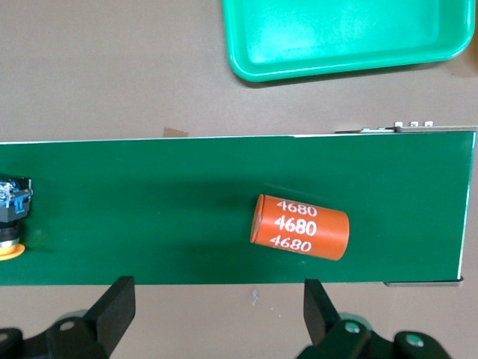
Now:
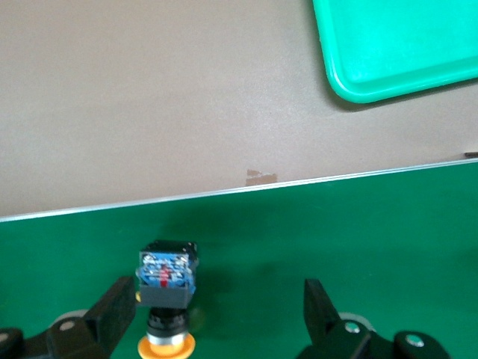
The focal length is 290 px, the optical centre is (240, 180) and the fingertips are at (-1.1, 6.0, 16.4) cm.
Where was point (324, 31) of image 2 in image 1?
[228, 17]
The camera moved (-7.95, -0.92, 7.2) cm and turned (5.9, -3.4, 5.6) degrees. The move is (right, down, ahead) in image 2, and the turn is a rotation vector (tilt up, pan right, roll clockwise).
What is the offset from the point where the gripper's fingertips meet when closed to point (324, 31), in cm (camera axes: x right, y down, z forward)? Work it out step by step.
In image 1: (228, 17)
Lens distortion: small
Corrected for the turn = (228, 17) rotated by (-5.9, 3.4, -5.6) degrees = (232, 56)
Disparity in x = 232 - 324 = -92 px
Pixels from centre = 232 - 240 = -8 px
Depth = (focal length * move right - pixels from centre * move ahead) / disparity = (290 * (-7.95) - (-8) * 7.2) / (-92) = (-2305.5 - (-57.6)) / (-92) = -2247.9 / (-92) = 24.4 cm
Right of the camera: about 7.1 cm
Down from the camera: about -12.7 cm
Offset = (right, down, depth) - fingertips = (7.1, -12.7, 24.4) - (-1.1, 6.0, 16.4) = (8.2, -18.7, 8.0) cm
Would closing now pinch that exact spot? no
